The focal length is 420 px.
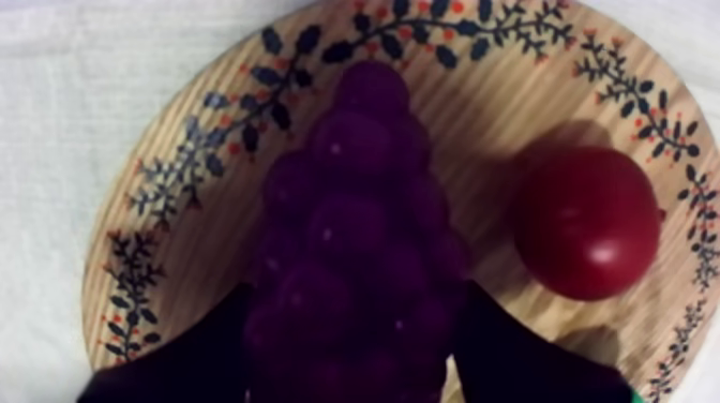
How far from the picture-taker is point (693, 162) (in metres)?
0.131

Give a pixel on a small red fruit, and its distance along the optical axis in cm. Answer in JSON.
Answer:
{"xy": [587, 223], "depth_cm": 9.8}

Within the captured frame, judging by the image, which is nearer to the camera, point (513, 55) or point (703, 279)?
point (513, 55)

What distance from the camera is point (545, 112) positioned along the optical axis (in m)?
0.119

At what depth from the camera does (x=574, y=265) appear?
103 mm

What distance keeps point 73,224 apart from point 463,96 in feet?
0.454

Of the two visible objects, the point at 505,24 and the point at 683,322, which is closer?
the point at 505,24

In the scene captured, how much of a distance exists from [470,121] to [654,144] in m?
0.076

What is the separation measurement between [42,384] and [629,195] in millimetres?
258

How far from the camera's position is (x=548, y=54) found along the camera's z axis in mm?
112

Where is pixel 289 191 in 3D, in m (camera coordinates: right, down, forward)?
(-0.019, -0.003, 0.096)

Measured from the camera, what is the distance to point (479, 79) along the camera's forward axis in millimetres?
114

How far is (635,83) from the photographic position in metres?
0.117

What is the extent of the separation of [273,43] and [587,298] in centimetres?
11.5

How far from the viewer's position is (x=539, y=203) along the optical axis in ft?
0.354

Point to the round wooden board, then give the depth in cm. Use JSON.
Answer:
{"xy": [214, 140], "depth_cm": 11.1}

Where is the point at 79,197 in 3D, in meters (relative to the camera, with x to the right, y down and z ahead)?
(-0.100, -0.002, 0.118)

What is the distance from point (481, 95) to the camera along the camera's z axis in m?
0.116
